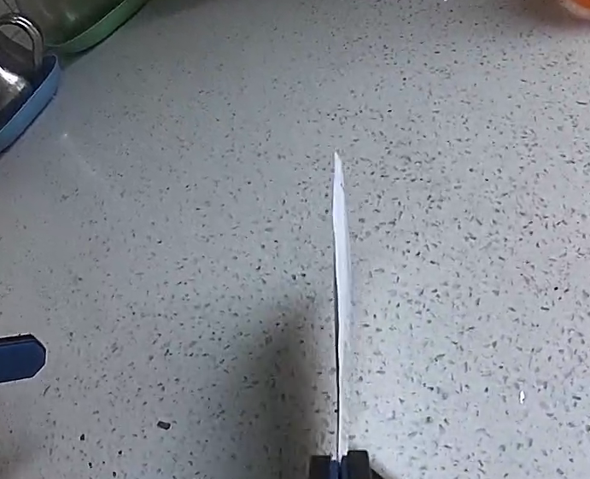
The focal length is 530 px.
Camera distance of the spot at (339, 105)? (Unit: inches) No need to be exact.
I'd estimate 12 inches.
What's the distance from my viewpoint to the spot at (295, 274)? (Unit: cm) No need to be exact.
The spot at (295, 274) sits about 24 centimetres away.
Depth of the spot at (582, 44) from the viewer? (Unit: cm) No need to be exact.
Estimated at 27 centimetres.
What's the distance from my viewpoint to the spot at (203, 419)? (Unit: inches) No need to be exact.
It's about 9 inches away.
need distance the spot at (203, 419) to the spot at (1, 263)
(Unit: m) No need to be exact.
~0.24 metres
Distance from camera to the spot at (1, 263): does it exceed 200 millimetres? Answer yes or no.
yes
